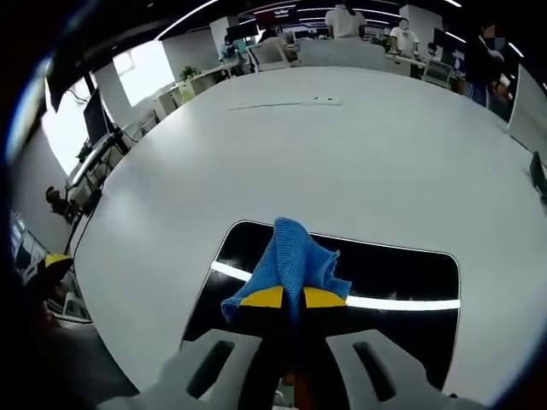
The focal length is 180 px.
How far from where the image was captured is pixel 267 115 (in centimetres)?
35.1

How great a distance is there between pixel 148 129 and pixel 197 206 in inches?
200.12

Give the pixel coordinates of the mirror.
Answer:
(402, 282)

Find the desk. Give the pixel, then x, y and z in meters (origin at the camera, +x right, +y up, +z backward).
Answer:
[359,145], at (0.113, 0.091, -0.236)

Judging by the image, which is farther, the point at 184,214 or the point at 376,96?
the point at 376,96

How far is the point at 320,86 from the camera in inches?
17.85

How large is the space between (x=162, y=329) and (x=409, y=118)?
20.95 inches

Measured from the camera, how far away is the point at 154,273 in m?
0.163

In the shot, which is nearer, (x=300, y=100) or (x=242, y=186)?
(x=242, y=186)

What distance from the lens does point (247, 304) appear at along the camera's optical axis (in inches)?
3.28

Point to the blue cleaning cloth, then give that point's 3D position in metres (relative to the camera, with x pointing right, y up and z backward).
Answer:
(295, 260), at (0.008, -0.034, -0.112)

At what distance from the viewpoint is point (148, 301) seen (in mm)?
141

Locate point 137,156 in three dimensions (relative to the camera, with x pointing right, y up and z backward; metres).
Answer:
(-0.464, 0.163, -0.418)

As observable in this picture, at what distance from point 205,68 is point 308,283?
5606 mm

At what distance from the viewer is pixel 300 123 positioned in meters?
0.303

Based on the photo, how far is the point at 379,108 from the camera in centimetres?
31.4

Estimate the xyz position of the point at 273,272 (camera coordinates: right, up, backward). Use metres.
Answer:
(-0.006, -0.043, -0.113)

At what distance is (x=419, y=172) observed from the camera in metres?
0.186

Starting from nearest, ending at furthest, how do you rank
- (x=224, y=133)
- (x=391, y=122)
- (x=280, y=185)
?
(x=280, y=185), (x=391, y=122), (x=224, y=133)

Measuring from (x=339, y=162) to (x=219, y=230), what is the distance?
0.168 m
